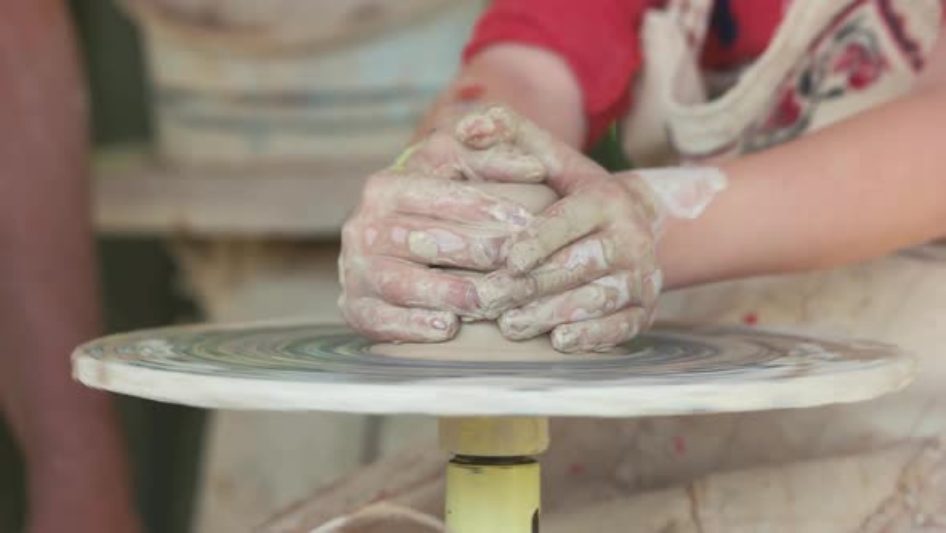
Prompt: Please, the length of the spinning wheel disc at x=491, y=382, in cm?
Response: approx. 32.0 cm

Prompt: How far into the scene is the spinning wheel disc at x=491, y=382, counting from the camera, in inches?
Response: approx. 31.4 in

